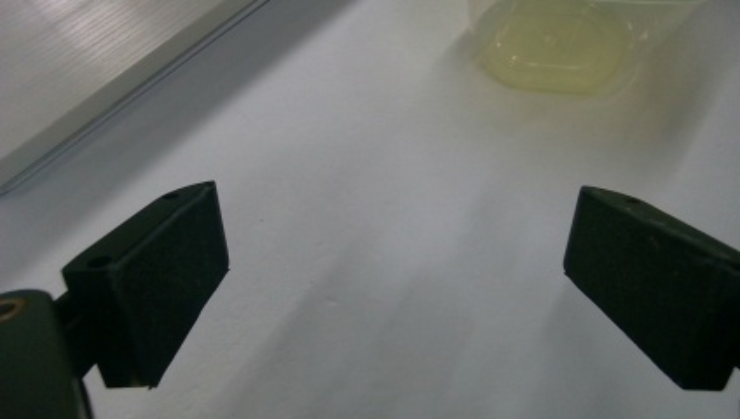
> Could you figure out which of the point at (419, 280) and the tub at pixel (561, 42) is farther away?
The tub at pixel (561, 42) is the farther one.
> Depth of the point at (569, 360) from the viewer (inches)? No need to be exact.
I'd say 5 in.
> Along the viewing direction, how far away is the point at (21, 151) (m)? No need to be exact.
The point at (21, 151) sits about 0.16 m away.
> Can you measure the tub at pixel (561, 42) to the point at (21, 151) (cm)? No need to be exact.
~25 cm
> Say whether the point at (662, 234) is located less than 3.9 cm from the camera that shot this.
nope
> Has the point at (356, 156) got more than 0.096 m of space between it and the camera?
yep
